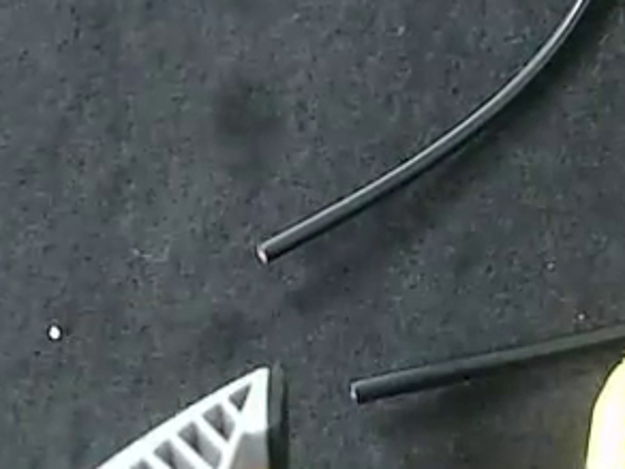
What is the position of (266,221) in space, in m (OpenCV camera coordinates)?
(-0.008, -0.002, 0.170)

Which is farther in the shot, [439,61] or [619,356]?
[439,61]

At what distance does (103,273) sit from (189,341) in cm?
2.1

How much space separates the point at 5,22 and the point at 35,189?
0.119 feet

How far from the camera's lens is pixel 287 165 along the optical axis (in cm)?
17.2

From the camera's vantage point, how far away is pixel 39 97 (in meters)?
0.185

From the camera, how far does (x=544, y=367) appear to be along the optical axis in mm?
154

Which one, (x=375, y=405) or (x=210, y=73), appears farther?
(x=210, y=73)

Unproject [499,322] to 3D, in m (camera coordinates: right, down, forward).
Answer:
(0.030, 0.014, 0.157)

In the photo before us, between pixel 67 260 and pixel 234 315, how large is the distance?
0.033 meters

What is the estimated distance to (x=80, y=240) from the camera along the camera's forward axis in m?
0.175

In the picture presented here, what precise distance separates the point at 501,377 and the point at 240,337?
0.144 feet

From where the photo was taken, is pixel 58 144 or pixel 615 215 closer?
pixel 615 215

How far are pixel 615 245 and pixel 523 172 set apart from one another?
19 mm

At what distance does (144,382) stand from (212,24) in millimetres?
68

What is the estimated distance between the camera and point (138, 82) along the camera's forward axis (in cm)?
18.3

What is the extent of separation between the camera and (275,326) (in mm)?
164

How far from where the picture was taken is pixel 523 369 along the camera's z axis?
0.154 meters

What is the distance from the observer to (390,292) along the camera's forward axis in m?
0.162

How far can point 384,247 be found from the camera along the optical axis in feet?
0.540

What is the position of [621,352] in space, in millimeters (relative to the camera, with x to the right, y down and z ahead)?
(49, 19, 153)
